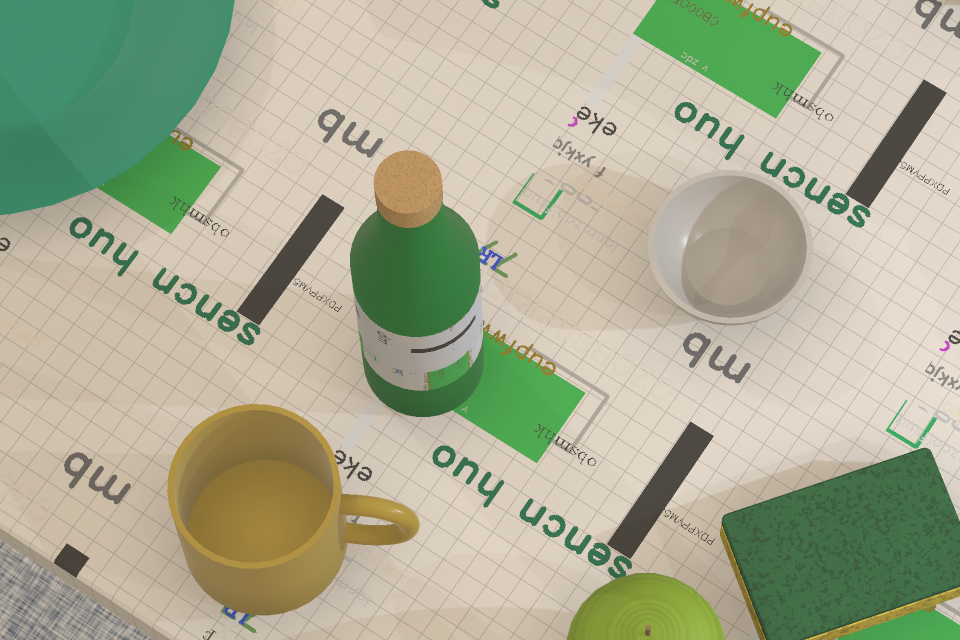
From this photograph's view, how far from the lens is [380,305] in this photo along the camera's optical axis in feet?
5.72

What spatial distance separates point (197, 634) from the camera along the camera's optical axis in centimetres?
183.7

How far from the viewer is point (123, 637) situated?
8.596 feet

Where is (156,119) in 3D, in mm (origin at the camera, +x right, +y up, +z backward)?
(-162, 101, -1910)

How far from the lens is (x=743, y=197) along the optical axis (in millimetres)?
1893

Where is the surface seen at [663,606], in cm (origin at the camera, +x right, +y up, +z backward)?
(8.5, -13.3, -176.7)

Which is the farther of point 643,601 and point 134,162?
point 134,162

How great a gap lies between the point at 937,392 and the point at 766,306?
3.71 inches

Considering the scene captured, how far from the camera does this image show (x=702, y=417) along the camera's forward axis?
1.87 m

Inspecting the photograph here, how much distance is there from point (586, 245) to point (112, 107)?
0.820 feet

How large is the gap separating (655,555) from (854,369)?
13.8cm

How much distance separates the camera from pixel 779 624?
180.7 centimetres

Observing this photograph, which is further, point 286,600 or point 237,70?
point 237,70

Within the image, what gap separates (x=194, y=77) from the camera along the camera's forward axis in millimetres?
1916

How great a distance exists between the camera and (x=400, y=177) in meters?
1.67

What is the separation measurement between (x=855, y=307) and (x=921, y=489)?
110 millimetres
